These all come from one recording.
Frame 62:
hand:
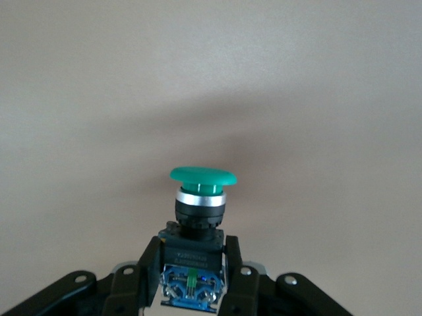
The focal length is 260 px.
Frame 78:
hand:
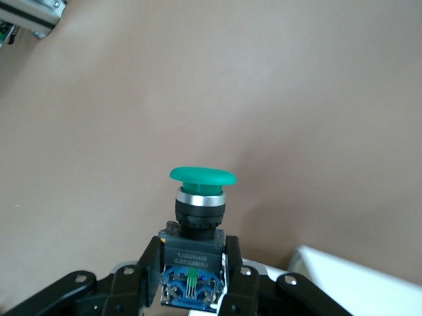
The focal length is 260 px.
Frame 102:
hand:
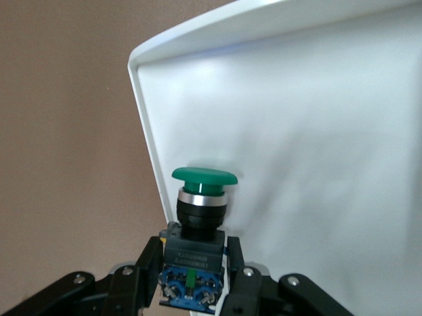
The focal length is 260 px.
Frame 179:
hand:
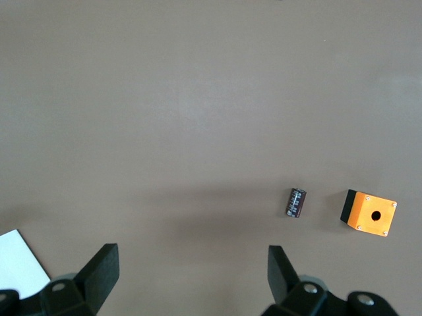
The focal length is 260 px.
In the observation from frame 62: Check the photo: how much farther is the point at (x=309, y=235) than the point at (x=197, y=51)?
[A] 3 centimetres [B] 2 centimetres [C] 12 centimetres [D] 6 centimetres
D
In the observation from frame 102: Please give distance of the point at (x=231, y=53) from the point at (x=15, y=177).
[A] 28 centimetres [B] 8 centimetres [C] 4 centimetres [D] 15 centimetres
A
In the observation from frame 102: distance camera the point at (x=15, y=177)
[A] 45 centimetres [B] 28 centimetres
B
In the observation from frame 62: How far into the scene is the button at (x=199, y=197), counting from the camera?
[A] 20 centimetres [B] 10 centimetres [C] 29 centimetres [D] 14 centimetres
D
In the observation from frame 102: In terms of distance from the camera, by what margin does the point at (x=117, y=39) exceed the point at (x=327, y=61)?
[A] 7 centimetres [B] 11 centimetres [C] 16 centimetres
A
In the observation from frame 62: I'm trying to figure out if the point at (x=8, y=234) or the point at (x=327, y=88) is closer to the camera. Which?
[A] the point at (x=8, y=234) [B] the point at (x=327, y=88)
B
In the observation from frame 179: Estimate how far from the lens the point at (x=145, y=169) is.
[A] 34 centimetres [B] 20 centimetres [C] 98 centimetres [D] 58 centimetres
D
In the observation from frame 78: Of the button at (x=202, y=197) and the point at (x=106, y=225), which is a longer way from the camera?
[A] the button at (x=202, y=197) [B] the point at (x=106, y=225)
B
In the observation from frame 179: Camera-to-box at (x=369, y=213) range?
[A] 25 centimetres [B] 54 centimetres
B
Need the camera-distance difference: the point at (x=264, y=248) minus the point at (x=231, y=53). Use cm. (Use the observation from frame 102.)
4 centimetres
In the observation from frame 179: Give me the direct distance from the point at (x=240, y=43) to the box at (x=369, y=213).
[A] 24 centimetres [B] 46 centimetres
B
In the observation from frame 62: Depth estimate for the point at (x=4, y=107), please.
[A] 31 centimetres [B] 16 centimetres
A
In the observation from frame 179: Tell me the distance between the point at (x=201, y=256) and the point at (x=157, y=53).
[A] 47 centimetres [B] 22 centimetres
A
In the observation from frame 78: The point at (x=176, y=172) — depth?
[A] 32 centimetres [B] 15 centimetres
B
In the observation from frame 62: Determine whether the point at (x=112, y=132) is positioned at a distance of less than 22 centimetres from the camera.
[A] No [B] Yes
A
